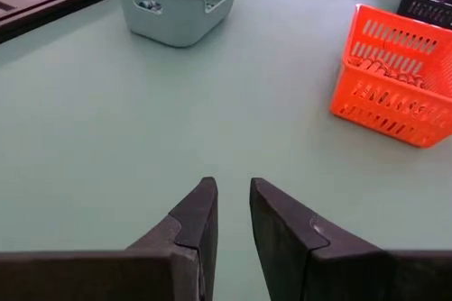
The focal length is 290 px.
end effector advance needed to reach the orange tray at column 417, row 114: 13.6 cm
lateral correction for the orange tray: 16.3 cm right
